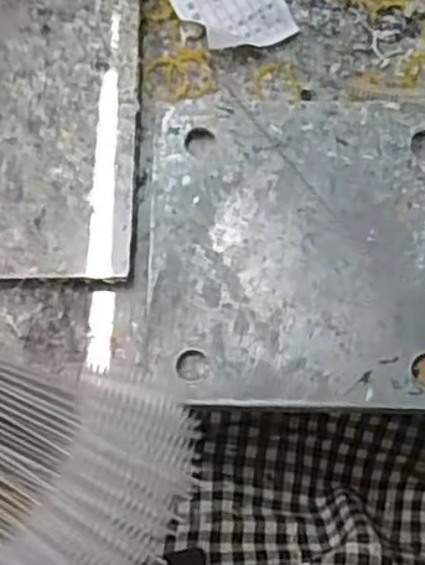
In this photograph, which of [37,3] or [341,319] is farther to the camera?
[37,3]

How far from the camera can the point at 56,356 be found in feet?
1.467

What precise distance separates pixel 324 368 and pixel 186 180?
145mm

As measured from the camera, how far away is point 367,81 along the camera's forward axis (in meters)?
0.466

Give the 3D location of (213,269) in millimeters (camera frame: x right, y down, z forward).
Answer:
(1, -8, 445)

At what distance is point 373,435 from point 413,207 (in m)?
0.208

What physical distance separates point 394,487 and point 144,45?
1.191 ft

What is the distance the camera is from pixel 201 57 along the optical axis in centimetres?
48.0

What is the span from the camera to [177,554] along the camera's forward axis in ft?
1.553

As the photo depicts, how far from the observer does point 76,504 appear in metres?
0.280

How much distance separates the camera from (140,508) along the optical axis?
29.0cm

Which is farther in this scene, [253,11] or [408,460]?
[408,460]

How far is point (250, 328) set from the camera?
0.434 m

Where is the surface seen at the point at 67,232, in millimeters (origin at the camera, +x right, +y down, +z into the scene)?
(-87, -30, 452)

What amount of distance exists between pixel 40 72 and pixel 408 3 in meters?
0.237

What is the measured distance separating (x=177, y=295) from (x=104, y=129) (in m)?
0.113

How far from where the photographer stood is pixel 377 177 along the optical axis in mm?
445

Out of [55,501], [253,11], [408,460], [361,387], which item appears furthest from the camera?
[408,460]

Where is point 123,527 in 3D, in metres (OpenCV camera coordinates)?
(-0.036, 0.098, 0.287)

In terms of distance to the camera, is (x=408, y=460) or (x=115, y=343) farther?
(x=408, y=460)

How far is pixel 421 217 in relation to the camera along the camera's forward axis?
438 mm

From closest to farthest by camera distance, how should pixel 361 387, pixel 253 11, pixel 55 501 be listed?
pixel 55 501
pixel 361 387
pixel 253 11

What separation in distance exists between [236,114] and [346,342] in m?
0.159
